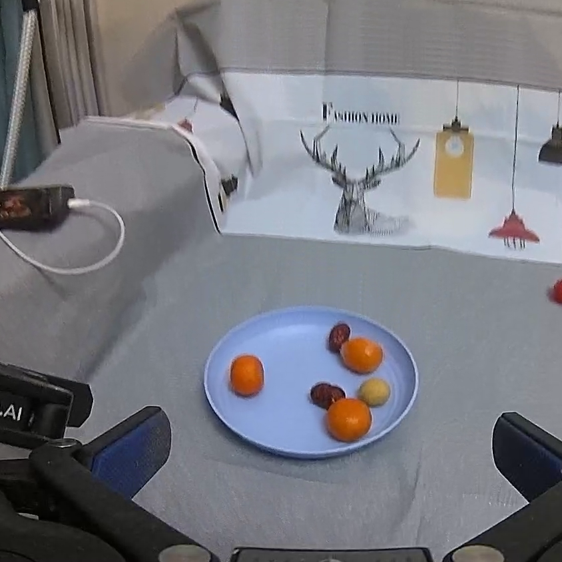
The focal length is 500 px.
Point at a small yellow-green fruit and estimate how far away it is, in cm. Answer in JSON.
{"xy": [371, 392], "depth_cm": 43.9}
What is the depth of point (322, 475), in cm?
38.4
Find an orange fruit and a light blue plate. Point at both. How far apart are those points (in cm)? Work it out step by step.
Orange fruit: at (349, 416), depth ≈ 40.2 cm
Light blue plate: at (279, 419), depth ≈ 42.8 cm
Gap across the image ≈ 6.2 cm
Depth gap = 42.8 − 40.2 = 2.6 cm
Total distance = √(gap across the image² + depth gap²) = √(6.2² + 2.6²) = 6.7 cm
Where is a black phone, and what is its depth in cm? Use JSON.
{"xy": [35, 209], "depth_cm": 41.9}
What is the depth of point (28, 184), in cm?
48.7
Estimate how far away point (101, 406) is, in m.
0.435
